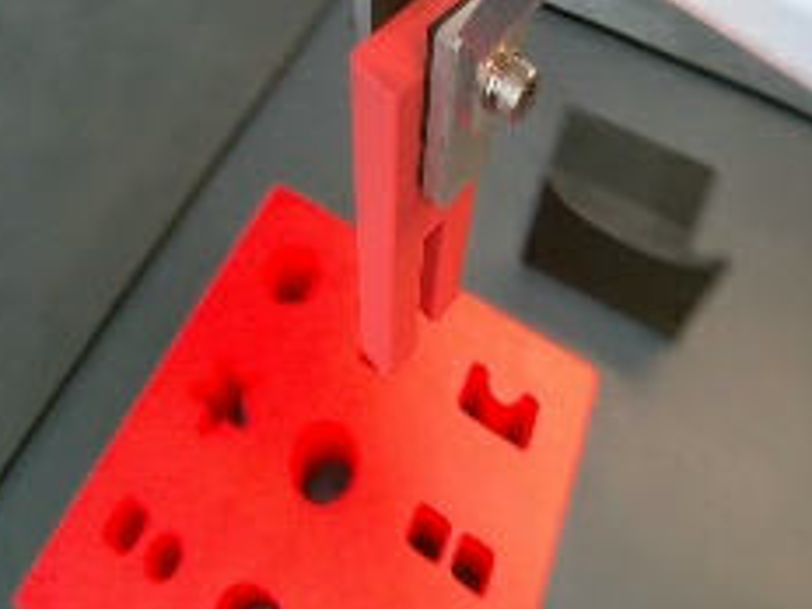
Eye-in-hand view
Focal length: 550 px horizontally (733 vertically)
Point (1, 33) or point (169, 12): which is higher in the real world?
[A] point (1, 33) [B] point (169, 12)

[A]

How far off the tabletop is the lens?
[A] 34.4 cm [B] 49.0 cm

[A]

